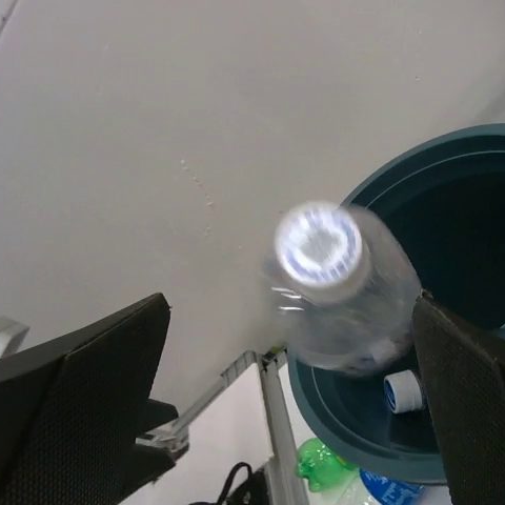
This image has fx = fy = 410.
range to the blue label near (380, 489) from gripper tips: 0.352 m
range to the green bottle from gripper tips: 0.424 m
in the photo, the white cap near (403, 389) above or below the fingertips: below
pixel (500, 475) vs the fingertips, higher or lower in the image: lower
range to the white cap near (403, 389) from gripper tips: 0.178 m
